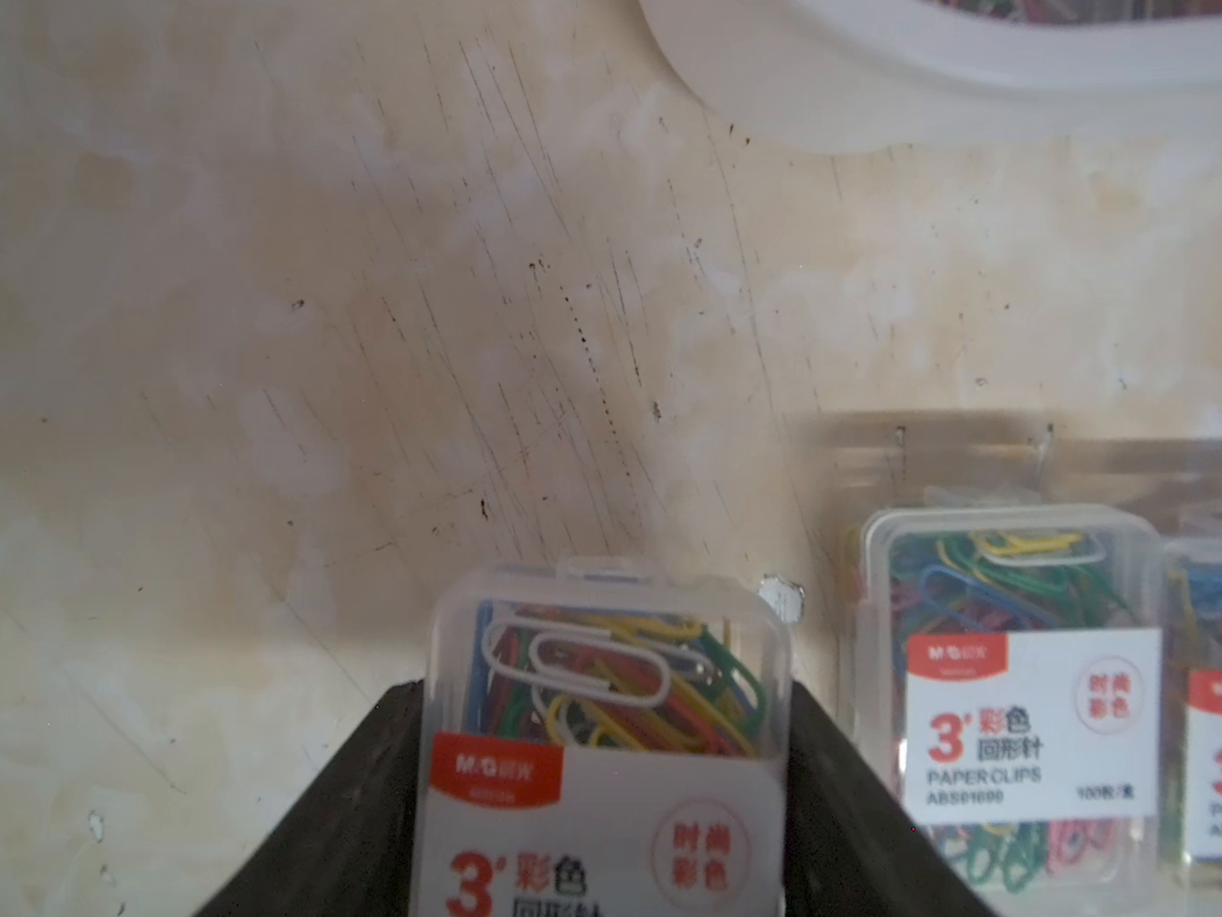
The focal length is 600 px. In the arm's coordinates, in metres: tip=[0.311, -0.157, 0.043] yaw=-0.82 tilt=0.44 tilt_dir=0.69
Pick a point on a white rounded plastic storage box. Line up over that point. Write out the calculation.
White rounded plastic storage box: pixel (995, 73)
Spot straight below the gripper: (585, 722)
Offset right in the picture ≈ 0.041 m
Offset up in the picture ≈ 0.081 m
Picture right, in the arm's axes = (cos(yaw), sin(yaw)) = (cos(-0.82), sin(-0.82)) = (0.682, -0.731)
Picture up, in the arm's axes = (-sin(yaw), cos(yaw)) = (0.731, 0.682)
Move = offset right * picture right + offset up * picture up = 0.041 * (0.682, -0.731) + 0.081 * (0.731, 0.682) = (0.087, 0.025) m
New position = tip + move = (0.311, -0.157) + (0.087, 0.025) = (0.398, -0.132) m
Distance to move = sqrt(0.087^2 + 0.025^2) = 0.091 m
Lined up before the move (within 0.02 m)? 0.091 >= 0.02, so no
